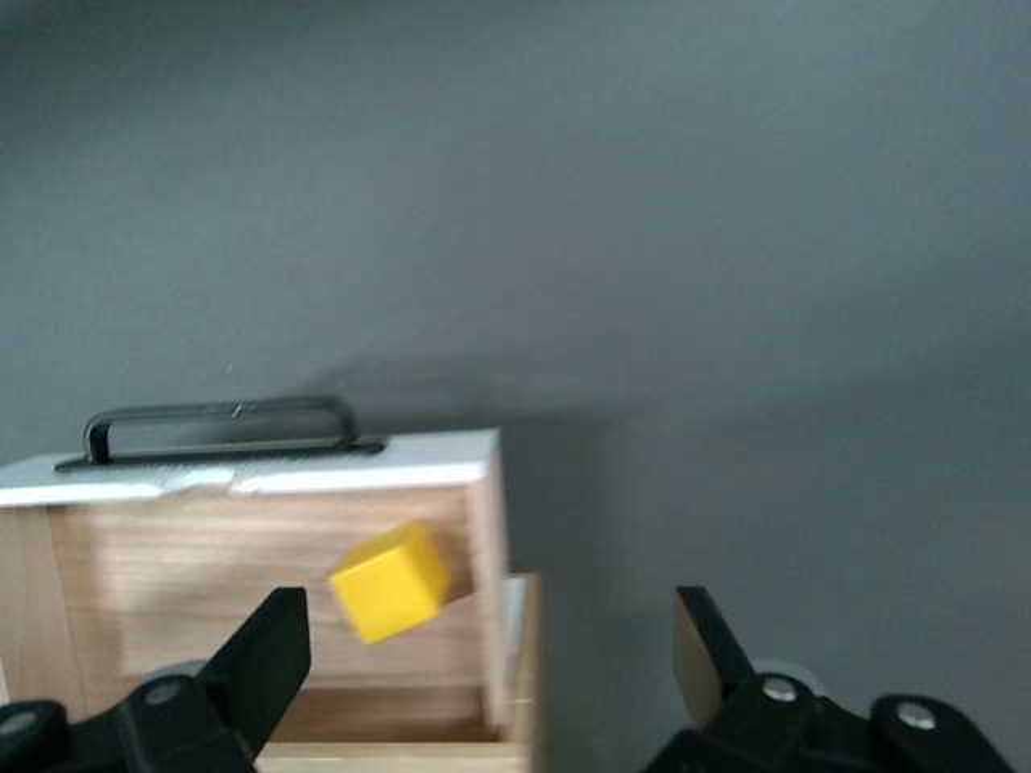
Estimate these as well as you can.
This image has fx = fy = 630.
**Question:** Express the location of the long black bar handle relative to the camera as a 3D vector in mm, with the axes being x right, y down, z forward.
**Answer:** (-284, 45, 421)

